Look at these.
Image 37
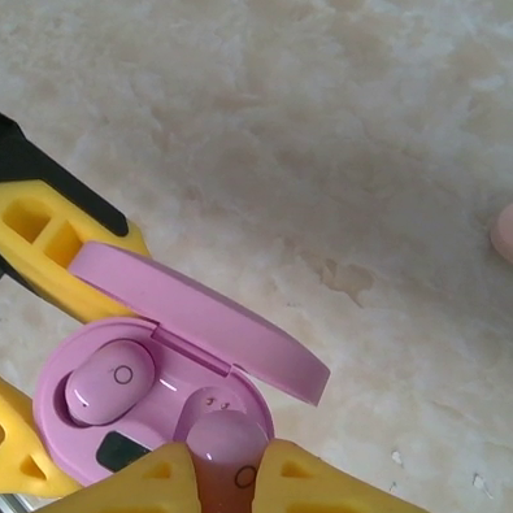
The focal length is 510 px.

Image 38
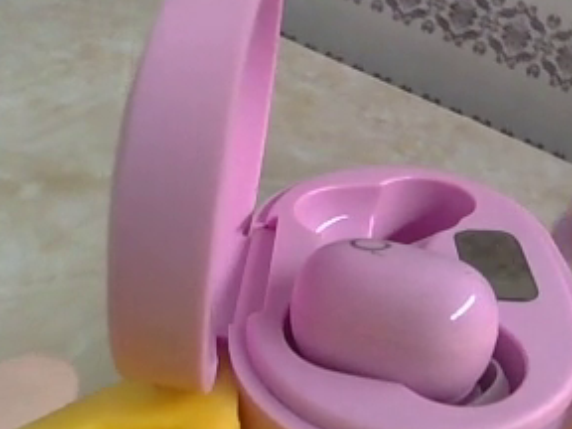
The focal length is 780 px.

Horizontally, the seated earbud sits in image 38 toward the right.
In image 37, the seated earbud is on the left.
